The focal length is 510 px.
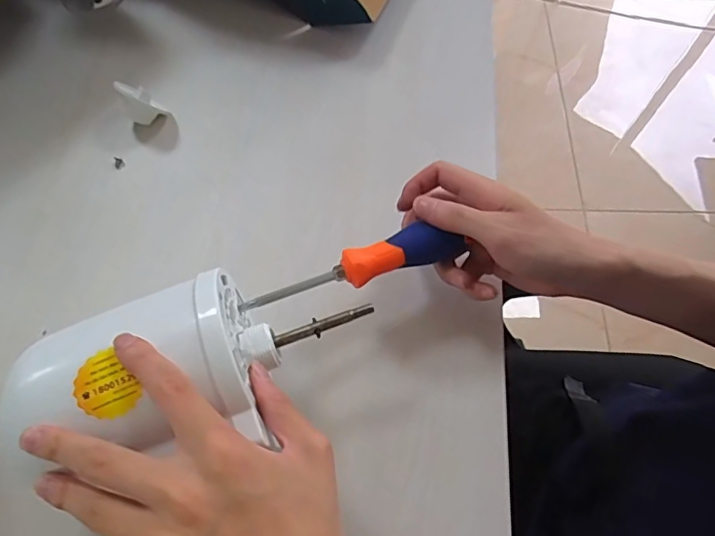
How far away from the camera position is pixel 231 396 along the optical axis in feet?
0.92

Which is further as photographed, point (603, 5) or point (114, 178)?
point (603, 5)

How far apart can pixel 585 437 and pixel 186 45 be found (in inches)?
22.67

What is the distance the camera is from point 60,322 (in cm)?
40.7

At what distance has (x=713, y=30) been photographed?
1.50 metres

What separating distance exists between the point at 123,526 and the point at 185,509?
3.5 cm

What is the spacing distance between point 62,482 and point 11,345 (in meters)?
0.18

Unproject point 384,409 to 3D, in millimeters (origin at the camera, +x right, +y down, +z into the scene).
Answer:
(20, 107, 384)

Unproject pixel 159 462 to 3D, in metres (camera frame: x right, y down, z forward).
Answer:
(-0.099, 0.097, 0.254)

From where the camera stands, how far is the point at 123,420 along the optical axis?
276 mm

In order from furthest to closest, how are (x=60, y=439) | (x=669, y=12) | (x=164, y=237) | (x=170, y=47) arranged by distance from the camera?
(x=669, y=12) > (x=170, y=47) > (x=164, y=237) > (x=60, y=439)

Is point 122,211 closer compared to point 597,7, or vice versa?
point 122,211

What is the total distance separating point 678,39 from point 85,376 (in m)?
1.85

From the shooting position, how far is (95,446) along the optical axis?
0.26 m

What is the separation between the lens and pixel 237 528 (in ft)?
0.78

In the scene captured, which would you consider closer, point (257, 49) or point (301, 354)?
point (301, 354)

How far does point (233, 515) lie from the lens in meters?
0.24

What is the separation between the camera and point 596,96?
1.88 meters

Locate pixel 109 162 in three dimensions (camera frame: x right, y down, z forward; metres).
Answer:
(-0.228, -0.097, 0.468)

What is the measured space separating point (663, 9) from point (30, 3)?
1656mm

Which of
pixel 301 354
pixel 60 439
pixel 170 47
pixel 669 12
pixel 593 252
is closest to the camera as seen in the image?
pixel 60 439

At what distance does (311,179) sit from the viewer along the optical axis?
1.527ft

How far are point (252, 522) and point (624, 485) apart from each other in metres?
0.36
